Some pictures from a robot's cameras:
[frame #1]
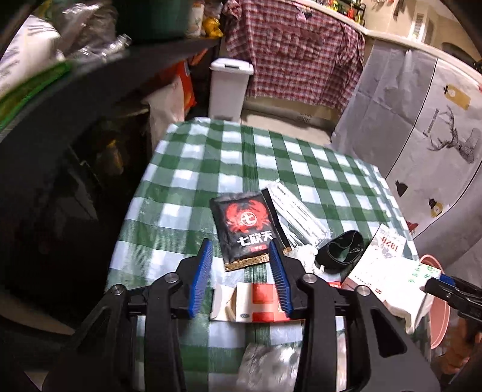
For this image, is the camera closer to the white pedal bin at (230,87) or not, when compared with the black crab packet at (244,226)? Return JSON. {"answer": false}
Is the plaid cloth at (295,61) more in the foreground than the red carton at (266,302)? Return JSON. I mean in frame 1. {"answer": false}
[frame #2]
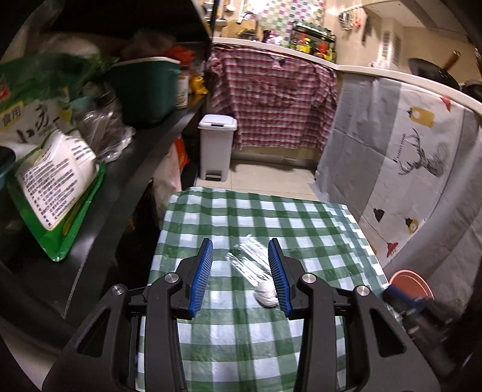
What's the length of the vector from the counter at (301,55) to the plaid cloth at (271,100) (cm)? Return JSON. {"answer_cm": 36.1}
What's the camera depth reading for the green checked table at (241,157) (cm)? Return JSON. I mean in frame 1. {"answer_cm": 28.1}
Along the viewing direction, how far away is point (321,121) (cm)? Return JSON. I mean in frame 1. {"answer_cm": 114.1}
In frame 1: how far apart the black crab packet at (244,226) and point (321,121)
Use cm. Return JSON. {"answer_cm": 122.4}
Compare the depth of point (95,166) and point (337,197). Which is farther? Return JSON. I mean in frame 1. {"answer": "point (95,166)"}
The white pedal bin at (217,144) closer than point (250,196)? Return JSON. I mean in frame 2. {"answer": false}
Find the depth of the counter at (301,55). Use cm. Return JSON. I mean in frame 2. {"answer_cm": 83.8}
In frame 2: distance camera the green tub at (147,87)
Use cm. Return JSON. {"answer_cm": 30.3}
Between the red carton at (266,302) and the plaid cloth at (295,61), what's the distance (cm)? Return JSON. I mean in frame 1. {"answer_cm": 108.9}
